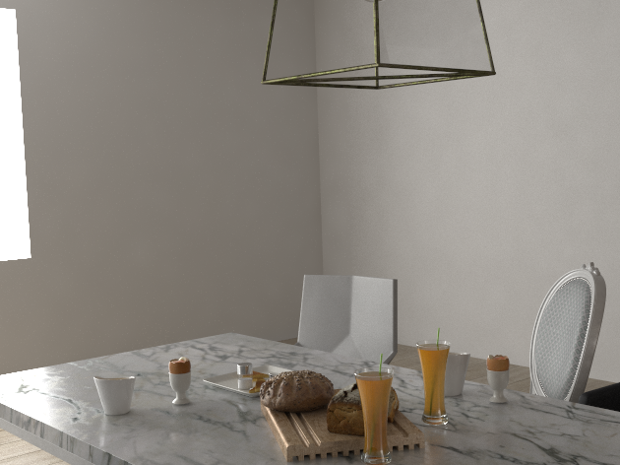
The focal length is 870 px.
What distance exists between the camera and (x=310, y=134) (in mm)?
5741

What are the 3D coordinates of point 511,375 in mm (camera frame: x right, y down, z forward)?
(1038, 739, 4478)

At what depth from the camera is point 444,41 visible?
4.95ft

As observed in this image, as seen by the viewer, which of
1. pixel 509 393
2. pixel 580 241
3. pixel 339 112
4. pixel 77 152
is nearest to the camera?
pixel 509 393

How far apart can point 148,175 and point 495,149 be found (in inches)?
76.4

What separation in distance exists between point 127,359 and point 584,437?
1343 mm

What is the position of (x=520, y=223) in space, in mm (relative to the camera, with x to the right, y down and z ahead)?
(1118, -49, 4625)

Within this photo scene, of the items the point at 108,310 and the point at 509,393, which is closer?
the point at 509,393

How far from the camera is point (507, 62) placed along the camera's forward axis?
4608 mm

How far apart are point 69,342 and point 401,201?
6.81 ft

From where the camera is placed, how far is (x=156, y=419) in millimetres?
1877

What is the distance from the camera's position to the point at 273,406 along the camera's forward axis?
1777mm

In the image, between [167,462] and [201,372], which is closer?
[167,462]

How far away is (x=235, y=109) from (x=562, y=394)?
349cm

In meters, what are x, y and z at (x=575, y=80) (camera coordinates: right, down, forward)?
(1.31, -0.75, 4.31)

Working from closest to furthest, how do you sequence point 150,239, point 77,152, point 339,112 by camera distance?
1. point 77,152
2. point 150,239
3. point 339,112

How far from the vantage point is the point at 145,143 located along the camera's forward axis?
16.2ft

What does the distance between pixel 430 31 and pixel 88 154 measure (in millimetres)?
3522

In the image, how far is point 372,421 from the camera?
152 centimetres

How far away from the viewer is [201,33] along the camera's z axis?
5163 millimetres

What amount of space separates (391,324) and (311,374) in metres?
1.02

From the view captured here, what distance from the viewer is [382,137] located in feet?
17.5
